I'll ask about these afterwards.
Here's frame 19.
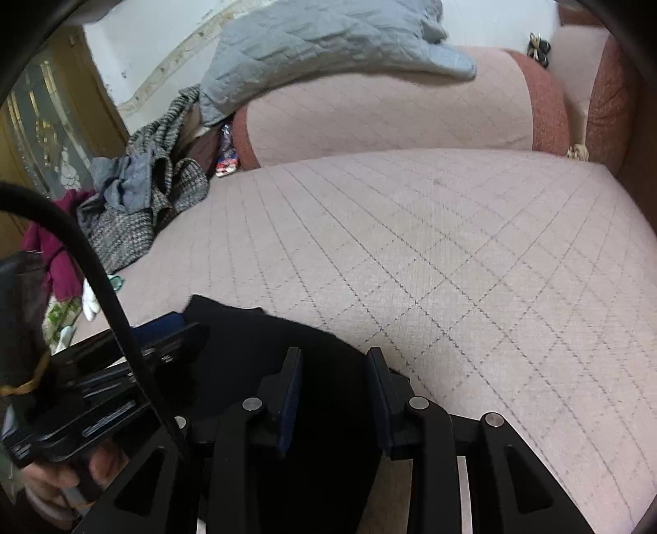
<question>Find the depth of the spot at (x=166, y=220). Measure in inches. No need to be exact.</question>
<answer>20</answer>
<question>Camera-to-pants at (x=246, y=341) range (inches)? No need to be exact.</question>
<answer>6</answer>
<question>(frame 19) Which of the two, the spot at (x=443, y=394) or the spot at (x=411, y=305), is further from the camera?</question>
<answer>spot at (x=411, y=305)</answer>
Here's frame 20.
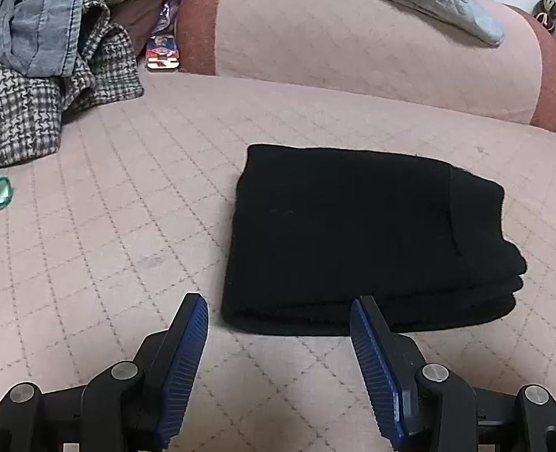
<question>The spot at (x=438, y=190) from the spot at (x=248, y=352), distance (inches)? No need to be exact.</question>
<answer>7</answer>
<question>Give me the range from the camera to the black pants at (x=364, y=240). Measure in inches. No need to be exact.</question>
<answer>9</answer>
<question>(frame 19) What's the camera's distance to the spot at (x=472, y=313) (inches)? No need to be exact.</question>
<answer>7</answer>
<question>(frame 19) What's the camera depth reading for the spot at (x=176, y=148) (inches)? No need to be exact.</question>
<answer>20</answer>
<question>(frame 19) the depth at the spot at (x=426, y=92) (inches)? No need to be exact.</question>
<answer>13</answer>
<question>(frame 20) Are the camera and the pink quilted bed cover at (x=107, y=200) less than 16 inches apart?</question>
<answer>yes</answer>
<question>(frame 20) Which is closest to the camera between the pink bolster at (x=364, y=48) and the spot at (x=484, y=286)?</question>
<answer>spot at (x=484, y=286)</answer>
